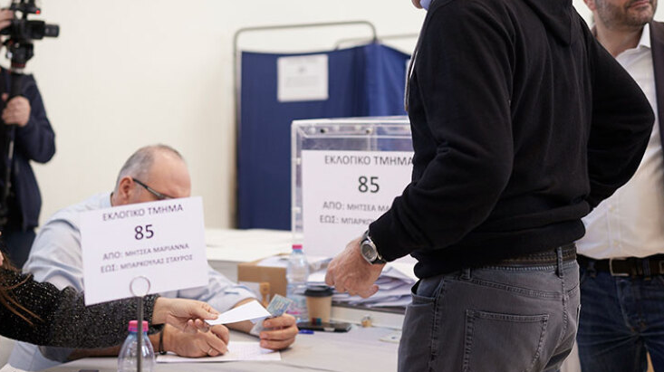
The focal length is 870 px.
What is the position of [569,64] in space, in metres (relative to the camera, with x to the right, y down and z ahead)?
(0.38, -0.19, 1.40)

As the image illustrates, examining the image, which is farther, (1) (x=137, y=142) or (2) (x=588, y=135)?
(1) (x=137, y=142)

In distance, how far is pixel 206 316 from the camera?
1817 mm

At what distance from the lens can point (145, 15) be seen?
14.2 ft

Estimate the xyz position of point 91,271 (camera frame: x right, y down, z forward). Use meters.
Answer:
(-0.36, 0.13, 1.27)

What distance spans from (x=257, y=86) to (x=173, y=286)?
141 inches

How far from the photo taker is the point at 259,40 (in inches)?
203

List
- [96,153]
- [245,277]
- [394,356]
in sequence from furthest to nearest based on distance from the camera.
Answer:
[96,153] → [245,277] → [394,356]

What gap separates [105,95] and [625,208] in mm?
2764

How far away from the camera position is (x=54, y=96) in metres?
3.81

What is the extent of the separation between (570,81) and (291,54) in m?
3.42

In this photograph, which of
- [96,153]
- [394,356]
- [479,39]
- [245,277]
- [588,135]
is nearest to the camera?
[479,39]

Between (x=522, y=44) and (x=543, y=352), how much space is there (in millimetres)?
466

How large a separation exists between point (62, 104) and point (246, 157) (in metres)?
1.30

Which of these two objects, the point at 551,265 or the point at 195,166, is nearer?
the point at 551,265

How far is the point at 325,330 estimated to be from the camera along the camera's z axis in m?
2.22

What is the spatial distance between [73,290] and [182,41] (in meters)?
2.90

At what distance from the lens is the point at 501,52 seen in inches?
49.4

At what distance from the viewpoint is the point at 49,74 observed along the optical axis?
3.77m

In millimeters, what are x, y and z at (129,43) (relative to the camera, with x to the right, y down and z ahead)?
(-1003, -706, 4238)

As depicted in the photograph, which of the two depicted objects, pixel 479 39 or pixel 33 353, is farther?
pixel 33 353

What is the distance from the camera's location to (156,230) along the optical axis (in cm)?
133

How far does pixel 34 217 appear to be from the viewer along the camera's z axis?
10.9 ft
